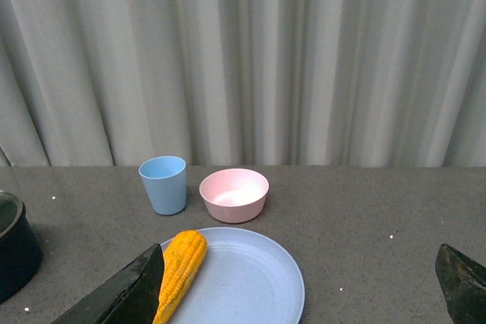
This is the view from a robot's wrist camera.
The gripper is, relative to the plate at 250,308 in this image, on the right.
Direction to move the gripper sideways, away from the corn: right.
